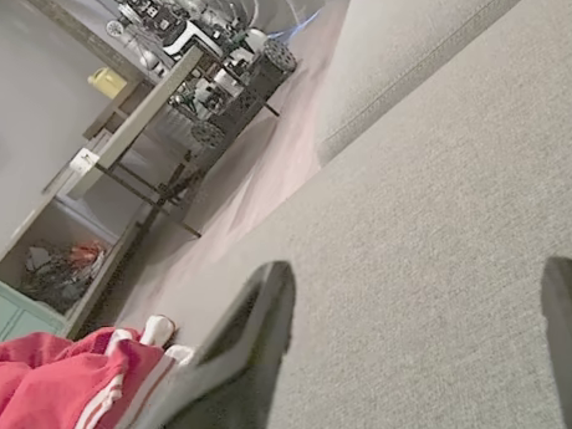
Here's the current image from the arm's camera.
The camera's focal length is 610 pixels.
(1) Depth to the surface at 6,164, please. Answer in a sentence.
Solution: I'd say 9.7 feet.
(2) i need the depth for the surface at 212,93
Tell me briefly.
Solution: Approximately 10.7 feet.
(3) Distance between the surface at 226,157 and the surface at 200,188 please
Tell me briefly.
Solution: Estimated: 0.6 feet.
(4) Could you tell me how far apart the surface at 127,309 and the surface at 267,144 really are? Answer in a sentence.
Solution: It comes to 2.7 feet.
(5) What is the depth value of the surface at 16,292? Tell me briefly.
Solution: 8.0 feet from the camera.
